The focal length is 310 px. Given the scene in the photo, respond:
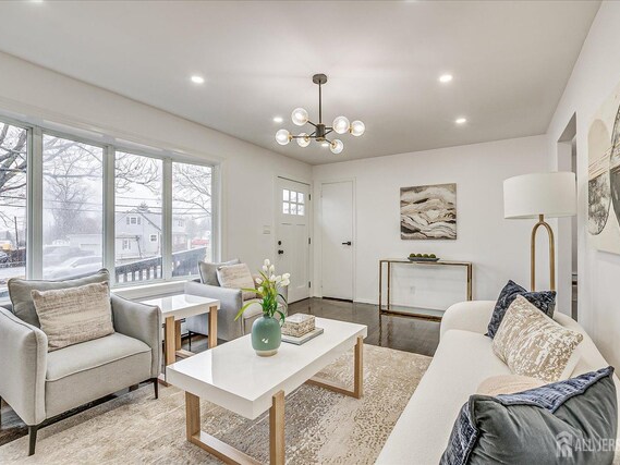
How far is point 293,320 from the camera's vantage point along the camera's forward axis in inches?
82.8

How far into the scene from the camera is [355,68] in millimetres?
2378

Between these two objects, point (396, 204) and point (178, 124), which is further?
point (396, 204)

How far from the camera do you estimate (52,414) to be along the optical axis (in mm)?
1754

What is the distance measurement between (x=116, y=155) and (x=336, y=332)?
9.15 ft

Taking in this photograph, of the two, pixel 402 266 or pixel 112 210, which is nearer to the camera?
pixel 112 210

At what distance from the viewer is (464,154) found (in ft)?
14.1

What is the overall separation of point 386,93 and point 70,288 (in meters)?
2.94

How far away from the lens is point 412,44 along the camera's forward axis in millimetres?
2066

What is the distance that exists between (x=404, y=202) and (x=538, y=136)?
1.86 m

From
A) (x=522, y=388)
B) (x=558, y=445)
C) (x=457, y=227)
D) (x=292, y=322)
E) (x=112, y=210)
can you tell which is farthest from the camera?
(x=457, y=227)

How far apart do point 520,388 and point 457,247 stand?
361 cm

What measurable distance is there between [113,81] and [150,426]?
2659 mm

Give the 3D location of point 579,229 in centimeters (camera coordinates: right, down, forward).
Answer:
(190, -2, 211)

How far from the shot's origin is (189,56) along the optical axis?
7.50 ft

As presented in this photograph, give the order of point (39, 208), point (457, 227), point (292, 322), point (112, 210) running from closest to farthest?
1. point (292, 322)
2. point (39, 208)
3. point (112, 210)
4. point (457, 227)

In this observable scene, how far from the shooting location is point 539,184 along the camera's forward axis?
1.95 m

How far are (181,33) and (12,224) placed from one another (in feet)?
6.57

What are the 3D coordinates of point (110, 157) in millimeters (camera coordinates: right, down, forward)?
(-1955, -740, 3146)

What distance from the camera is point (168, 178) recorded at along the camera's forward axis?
3628mm

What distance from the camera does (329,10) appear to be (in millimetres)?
1777

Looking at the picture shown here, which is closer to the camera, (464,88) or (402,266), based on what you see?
(464,88)

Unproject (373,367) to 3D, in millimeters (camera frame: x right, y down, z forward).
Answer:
(542, 1149, 2622)
